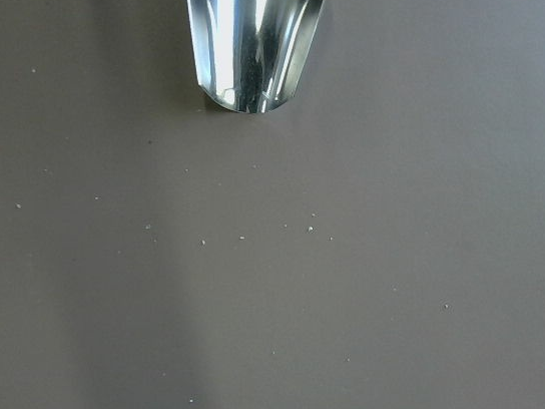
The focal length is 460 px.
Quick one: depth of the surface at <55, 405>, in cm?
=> 35.1 cm
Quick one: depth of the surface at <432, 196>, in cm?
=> 35.3 cm
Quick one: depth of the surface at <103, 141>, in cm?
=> 34.0 cm
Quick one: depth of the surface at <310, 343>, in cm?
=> 35.6 cm
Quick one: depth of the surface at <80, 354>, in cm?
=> 34.9 cm
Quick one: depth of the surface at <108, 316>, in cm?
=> 34.8 cm
